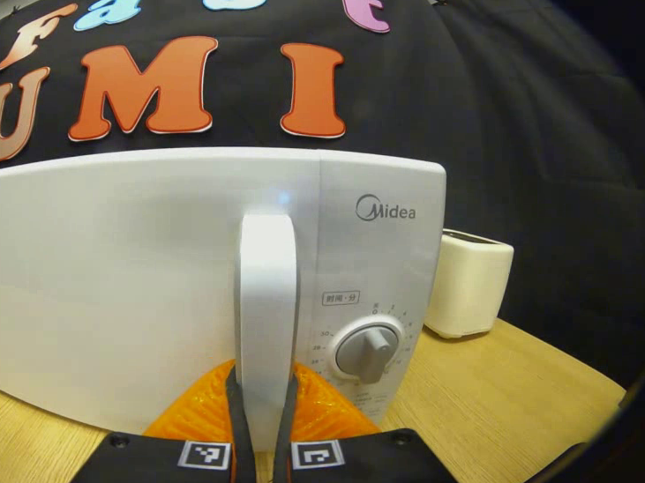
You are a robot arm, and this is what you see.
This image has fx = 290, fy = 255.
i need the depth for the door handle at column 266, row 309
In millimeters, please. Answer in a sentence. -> It's roughly 101 millimetres from the lens.
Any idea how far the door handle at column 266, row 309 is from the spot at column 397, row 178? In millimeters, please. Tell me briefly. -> Straight line: 90 millimetres.
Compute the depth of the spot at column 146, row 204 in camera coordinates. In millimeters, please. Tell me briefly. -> Maybe 102 millimetres.
